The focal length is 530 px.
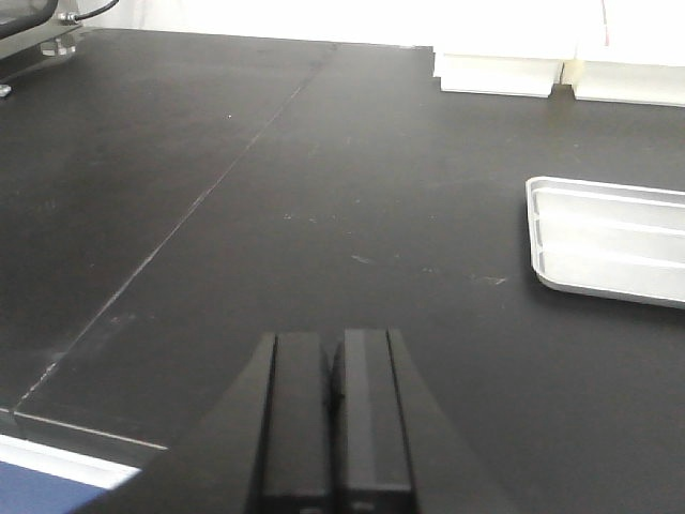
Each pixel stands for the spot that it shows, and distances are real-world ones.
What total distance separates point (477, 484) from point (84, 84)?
0.766 metres

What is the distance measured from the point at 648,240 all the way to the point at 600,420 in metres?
0.180

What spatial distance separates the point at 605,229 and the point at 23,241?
446 mm

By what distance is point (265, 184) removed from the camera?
476 millimetres

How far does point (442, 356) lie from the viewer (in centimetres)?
30.6

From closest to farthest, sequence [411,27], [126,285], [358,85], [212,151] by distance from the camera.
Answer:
[126,285]
[212,151]
[358,85]
[411,27]

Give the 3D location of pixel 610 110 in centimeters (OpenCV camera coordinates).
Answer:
(32.0, -14.2, 60.8)

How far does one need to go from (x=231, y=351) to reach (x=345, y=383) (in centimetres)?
23.0

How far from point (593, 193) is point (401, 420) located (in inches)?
16.58

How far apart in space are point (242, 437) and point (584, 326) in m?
0.299

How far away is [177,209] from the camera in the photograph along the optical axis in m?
0.443

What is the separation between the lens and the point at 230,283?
36.3cm

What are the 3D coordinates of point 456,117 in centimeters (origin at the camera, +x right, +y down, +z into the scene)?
(14.2, -13.3, 59.9)

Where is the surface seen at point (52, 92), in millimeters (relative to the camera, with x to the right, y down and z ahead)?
(-358, -183, 682)

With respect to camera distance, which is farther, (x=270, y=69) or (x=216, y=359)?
(x=270, y=69)

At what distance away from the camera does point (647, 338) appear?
0.314 metres

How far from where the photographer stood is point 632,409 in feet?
0.899

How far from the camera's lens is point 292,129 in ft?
1.904

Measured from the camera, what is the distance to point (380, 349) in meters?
0.105

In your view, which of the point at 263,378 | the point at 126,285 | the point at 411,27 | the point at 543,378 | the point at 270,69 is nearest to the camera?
the point at 263,378

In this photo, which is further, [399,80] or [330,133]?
[399,80]

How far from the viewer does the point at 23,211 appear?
0.443m

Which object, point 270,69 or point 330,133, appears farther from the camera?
point 270,69
